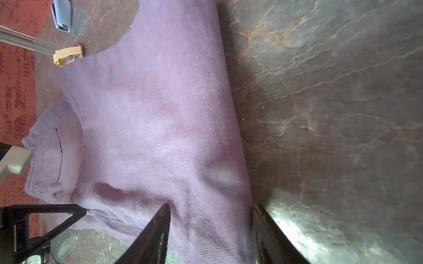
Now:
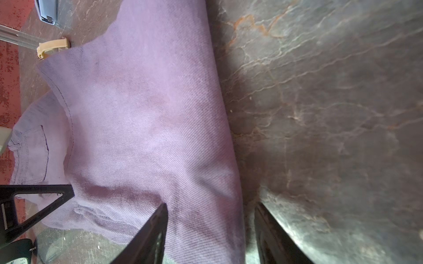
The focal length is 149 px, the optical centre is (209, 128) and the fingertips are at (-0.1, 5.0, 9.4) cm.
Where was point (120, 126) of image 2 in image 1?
[133, 132]
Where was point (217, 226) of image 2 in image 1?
[228, 236]
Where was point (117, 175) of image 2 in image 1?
[129, 179]
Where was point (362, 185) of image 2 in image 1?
[380, 198]
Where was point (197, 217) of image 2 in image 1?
[208, 225]
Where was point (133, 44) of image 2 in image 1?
[147, 54]
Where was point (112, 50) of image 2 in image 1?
[126, 59]
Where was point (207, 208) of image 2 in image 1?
[218, 217]
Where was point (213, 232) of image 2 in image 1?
[224, 242]
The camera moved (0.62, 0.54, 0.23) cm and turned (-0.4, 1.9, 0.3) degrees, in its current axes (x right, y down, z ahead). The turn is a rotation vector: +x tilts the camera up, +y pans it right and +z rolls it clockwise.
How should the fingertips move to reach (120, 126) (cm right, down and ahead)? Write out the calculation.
Same point in image 1: (133, 132)
Lens distortion: small
With the camera's turn undone = (133, 132) rotated by (0.4, -1.9, -0.3) degrees = (127, 131)
Disparity in x = 127 - 120 = 7 px, too small to triangulate
Depth by eye ~ 15.6 cm
Right of the camera = (x - centre x) * depth / focal length = (120 - 209) * 15.6 / 149 = -9.3 cm
Down from the camera = (y - centre y) * depth / focal length = (126 - 128) * 15.6 / 149 = -0.2 cm
Offset = (right, down, depth) - fingertips = (-9.3, -0.2, 15.6) - (-0.1, 5.0, 9.4) = (-9.2, -5.2, 6.2) cm
Between the fingers? no
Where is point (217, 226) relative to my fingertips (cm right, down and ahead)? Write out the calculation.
Same point in image 1: (228, 236)
Lens distortion: small
With the camera's turn undone = (228, 236) rotated by (0.4, -1.9, -0.3) degrees = (223, 234)
Disparity in y = 234 - 226 = 8 px, too small to triangulate
Depth by eye ~ 10.4 cm
Right of the camera ~ 0.6 cm
Down from the camera ~ 6.4 cm
Offset = (right, down, depth) - fingertips = (0.6, 6.4, 10.4) - (-0.1, 5.0, 9.4) = (0.7, 1.4, 1.0) cm
Between the fingers? maybe
